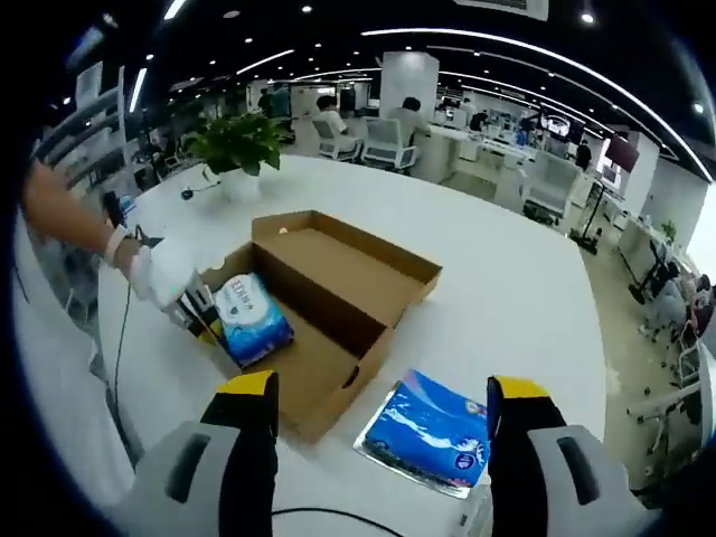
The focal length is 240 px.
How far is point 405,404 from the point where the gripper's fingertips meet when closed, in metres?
0.12

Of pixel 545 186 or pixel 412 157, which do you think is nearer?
pixel 545 186

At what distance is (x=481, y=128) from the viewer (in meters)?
4.20

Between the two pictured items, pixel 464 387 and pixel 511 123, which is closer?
pixel 464 387

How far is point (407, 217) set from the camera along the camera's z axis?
0.65 m

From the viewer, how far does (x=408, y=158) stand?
2.52m

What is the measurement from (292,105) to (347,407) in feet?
20.58

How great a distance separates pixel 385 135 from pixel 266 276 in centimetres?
242.0

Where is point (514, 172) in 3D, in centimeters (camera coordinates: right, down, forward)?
(167.5, -119.4, 228.5)

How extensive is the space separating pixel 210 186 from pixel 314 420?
3.659ft

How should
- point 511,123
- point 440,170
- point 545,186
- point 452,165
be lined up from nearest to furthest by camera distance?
point 545,186
point 440,170
point 452,165
point 511,123

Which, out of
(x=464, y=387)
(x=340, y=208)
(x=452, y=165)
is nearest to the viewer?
(x=464, y=387)

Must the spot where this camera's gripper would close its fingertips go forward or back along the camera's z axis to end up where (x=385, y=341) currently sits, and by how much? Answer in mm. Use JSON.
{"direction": "forward", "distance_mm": 134}

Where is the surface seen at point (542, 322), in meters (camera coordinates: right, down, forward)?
(0.335, 0.100, 0.378)

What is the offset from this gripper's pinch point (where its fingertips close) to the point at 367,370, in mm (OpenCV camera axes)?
(-18, 54, 122)

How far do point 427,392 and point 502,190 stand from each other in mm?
2974

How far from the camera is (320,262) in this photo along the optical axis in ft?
1.21

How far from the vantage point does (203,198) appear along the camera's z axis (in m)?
0.76

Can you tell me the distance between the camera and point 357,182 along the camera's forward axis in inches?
33.61

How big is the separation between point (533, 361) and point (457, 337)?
0.15 meters

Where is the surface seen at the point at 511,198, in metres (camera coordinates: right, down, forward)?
(1.678, -0.903, 2.427)

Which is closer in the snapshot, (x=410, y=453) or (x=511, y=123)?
(x=410, y=453)

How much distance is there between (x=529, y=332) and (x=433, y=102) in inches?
215.32

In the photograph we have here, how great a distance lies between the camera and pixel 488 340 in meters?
0.35

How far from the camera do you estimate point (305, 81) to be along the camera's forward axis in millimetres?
4176

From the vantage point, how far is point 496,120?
12.900 ft

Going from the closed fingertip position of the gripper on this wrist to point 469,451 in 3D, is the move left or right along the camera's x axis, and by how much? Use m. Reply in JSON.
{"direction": "right", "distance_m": 0.083}
